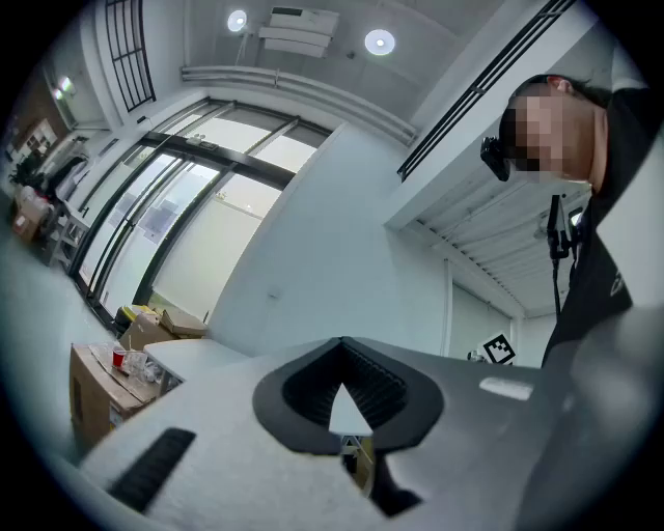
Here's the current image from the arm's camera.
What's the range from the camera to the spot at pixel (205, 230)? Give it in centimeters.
146.3 centimeters
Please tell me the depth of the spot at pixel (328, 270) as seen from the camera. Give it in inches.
56.3 inches
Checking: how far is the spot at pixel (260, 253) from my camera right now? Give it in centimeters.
126.8 centimeters
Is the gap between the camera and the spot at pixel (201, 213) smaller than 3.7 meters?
yes
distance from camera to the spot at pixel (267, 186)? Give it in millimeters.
1905 millimeters
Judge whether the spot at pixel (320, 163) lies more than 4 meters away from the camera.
no
